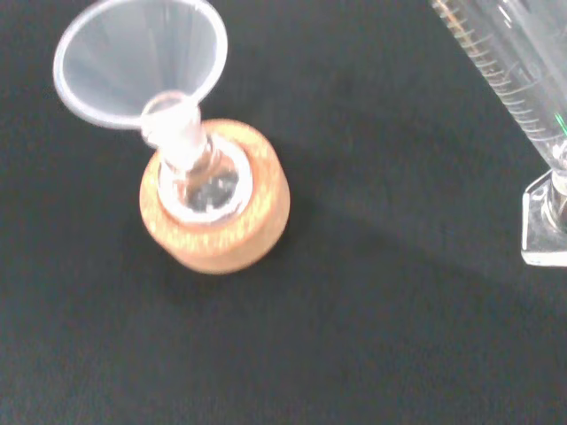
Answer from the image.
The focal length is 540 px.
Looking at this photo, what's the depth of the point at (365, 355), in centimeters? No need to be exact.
27

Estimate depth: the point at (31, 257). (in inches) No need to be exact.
13

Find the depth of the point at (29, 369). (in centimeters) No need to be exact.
30

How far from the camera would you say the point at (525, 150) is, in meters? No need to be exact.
0.30

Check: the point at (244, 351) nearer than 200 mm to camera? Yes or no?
No.

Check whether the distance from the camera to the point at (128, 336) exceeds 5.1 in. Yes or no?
Yes.

